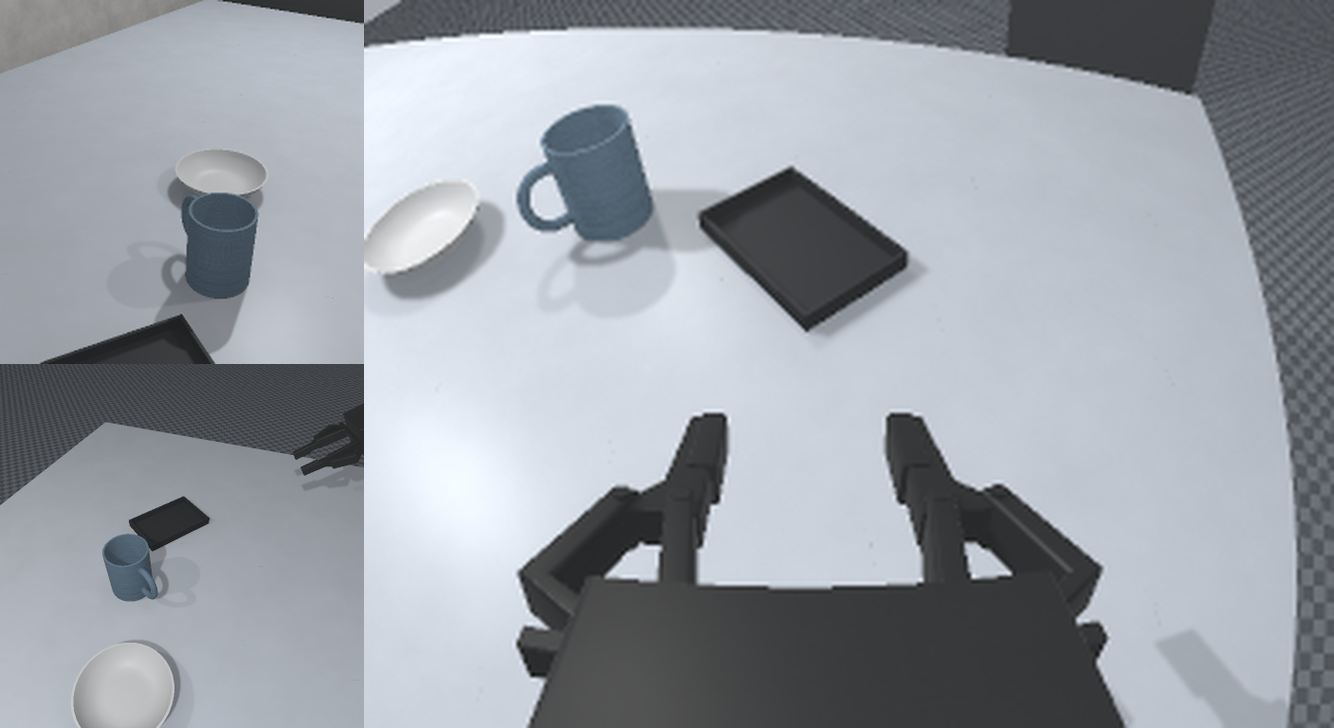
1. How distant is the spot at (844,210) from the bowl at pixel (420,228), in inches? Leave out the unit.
15.8
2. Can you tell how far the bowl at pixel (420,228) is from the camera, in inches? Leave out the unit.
17.8
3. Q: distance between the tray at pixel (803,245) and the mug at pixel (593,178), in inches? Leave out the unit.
6.4
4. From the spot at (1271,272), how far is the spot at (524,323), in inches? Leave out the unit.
64.0
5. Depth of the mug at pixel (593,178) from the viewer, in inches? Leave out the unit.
15.3
